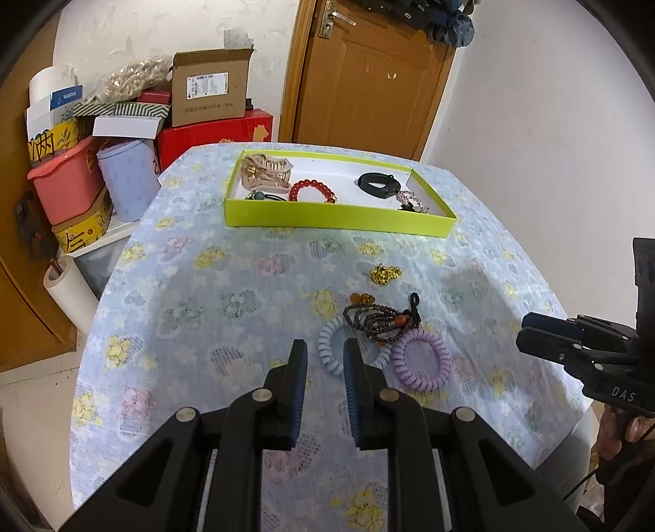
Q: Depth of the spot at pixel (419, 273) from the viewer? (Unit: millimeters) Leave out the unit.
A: 248
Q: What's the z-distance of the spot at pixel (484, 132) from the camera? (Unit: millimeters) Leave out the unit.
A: 985
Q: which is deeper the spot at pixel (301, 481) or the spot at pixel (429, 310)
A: spot at pixel (429, 310)
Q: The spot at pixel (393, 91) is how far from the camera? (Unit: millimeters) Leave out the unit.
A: 935
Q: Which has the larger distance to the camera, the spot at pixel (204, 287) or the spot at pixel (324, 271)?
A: spot at pixel (324, 271)
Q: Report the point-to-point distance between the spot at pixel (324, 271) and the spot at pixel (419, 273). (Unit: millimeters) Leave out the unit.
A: 101
